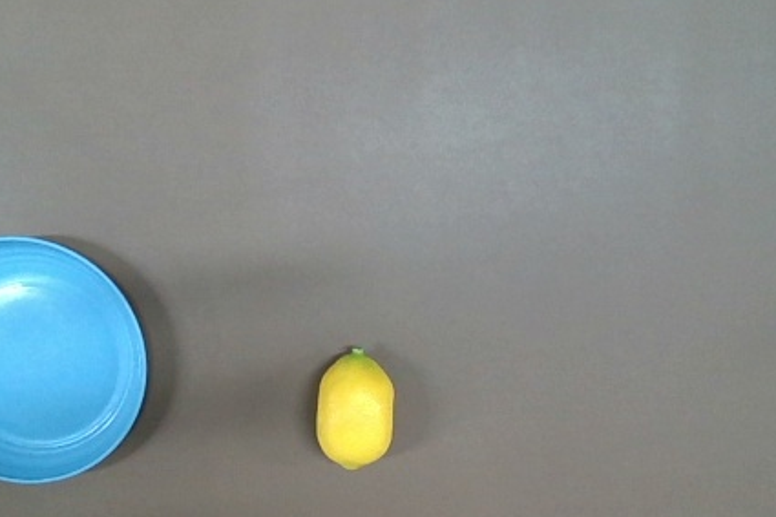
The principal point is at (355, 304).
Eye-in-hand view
What translation vector, in centimeters, points from the camera to the yellow lemon? Axes: x right, y down, z forward. (0.0, 7.5, 51.9)
